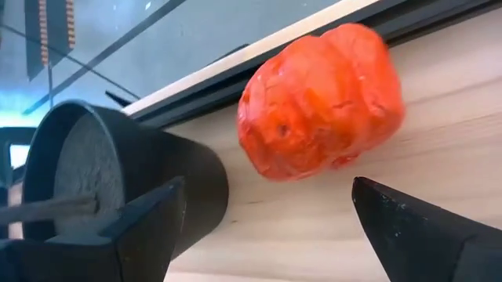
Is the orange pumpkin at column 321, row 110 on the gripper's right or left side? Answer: Right.
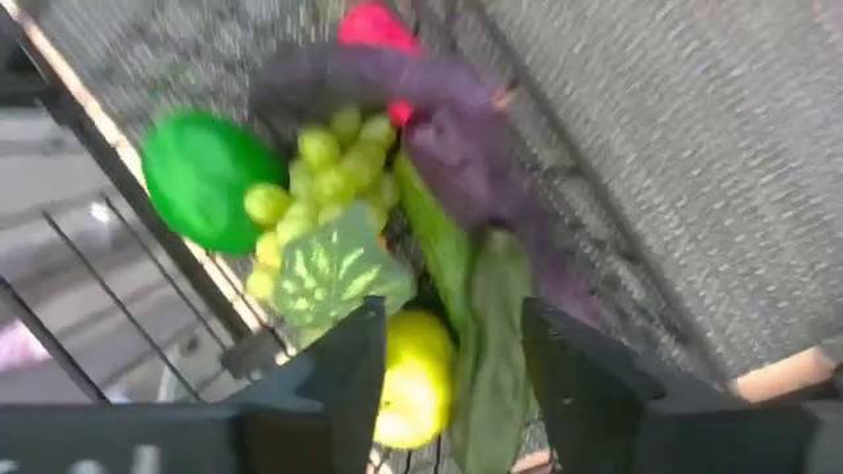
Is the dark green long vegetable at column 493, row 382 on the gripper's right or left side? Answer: Right.
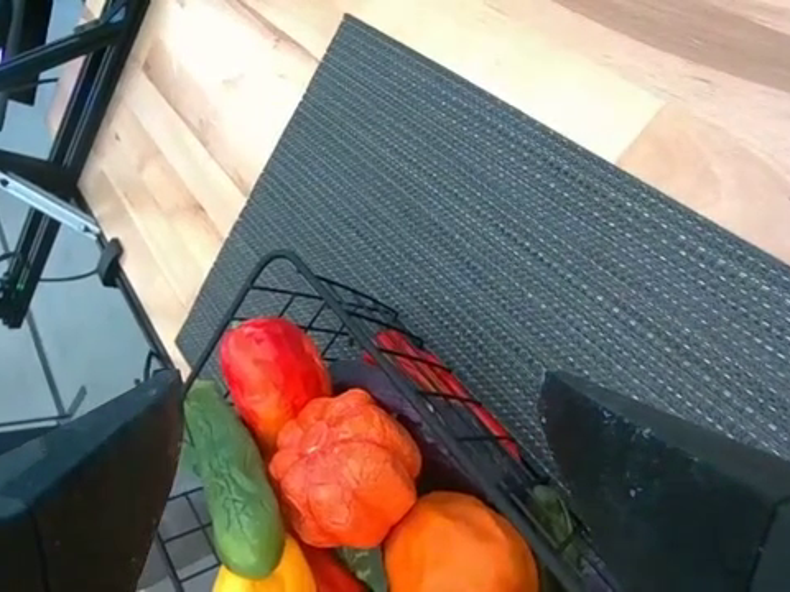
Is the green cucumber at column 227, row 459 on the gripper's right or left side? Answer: Left.
